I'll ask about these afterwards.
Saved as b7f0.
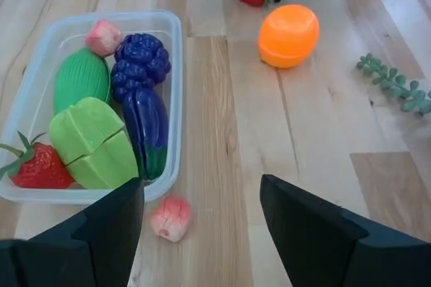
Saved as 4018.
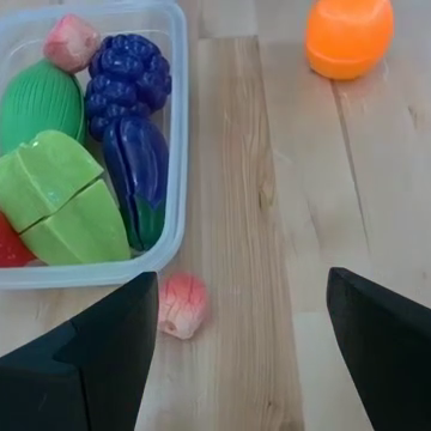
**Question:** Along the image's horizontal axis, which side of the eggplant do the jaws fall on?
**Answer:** right

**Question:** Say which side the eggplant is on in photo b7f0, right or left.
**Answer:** left

